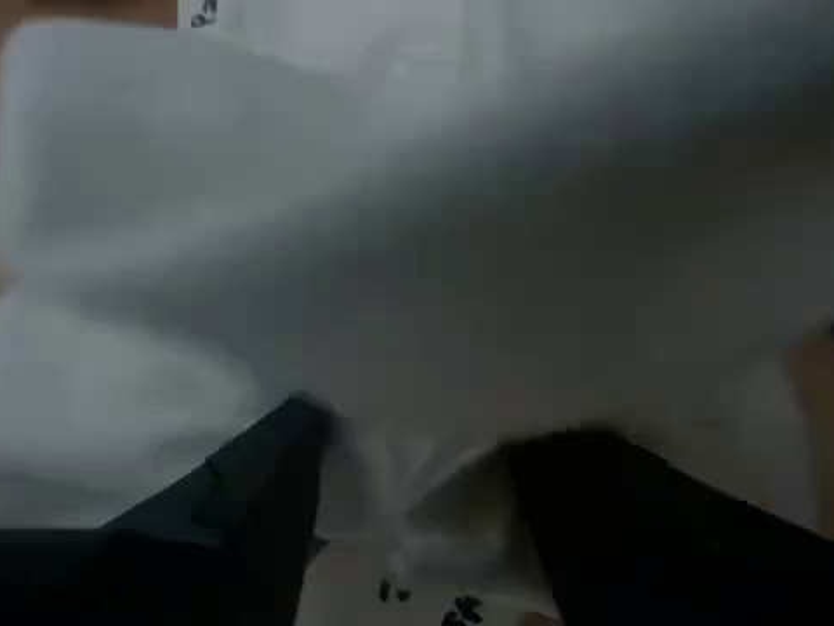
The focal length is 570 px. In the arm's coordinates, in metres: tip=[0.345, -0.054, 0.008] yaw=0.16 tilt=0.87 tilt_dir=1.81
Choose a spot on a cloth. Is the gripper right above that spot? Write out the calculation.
Cloth: at (409, 479)
Where the gripper would land: (414, 411)
Offset right in the image ~ -0.002 m
Offset up in the image ~ -0.014 m
Image right, in the arm's axes = (cos(yaw), sin(yaw)) = (cos(0.16), sin(0.16)) = (0.987, 0.159)
Image up, in the arm's axes = (-sin(yaw), cos(yaw)) = (-0.159, 0.987)
Move = offset right * image right + offset up * image up = -0.002 * (0.987, 0.159) + (-0.014) * (-0.159, 0.987) = (0.000, -0.014) m
New position = tip + move = (0.345, -0.054) + (0.000, -0.014) = (0.345, -0.068) m
Length of the move = sqrt(0.000**2 + (-0.014)**2) = 0.014 m
Lined up (within 0.02 m)? 0.014 < 0.02, so yes
